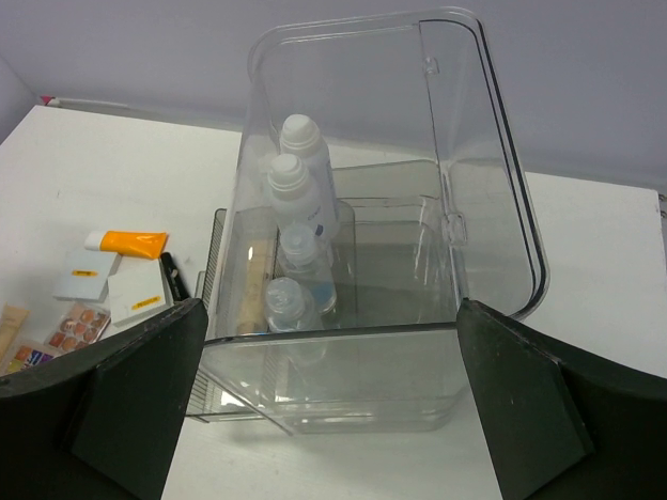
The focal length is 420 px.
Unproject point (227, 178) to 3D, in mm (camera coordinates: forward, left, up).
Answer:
(673, 171, 114)

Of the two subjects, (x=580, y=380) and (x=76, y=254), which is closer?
(x=580, y=380)

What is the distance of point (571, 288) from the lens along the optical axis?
524mm

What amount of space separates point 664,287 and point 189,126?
0.749 metres

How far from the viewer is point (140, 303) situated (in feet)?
1.843

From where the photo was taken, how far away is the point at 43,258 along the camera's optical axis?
2.063 ft

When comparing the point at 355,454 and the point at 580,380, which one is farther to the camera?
the point at 355,454

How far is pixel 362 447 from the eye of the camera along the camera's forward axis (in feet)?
1.493

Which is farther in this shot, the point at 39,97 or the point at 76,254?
the point at 39,97

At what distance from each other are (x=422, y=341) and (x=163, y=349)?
0.402 feet

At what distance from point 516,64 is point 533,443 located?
0.530 meters

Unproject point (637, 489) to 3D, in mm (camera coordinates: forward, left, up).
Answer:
(64, -46, -37)

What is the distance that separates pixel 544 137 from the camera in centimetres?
59.0

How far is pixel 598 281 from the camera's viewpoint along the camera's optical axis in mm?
525

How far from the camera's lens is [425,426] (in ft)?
1.457

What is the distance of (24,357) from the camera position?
0.546 m

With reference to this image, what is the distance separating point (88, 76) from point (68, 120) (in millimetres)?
97
